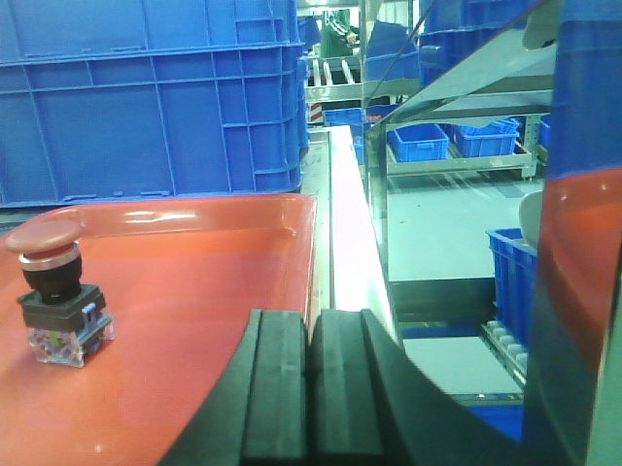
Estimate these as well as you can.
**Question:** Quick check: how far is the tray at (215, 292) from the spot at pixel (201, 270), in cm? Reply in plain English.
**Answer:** I get 4.3 cm.

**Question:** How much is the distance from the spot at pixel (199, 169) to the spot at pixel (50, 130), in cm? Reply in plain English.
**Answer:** roughly 16.9 cm

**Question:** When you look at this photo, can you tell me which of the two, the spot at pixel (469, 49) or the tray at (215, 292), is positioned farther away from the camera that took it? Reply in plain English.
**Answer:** The tray at (215, 292) is further.

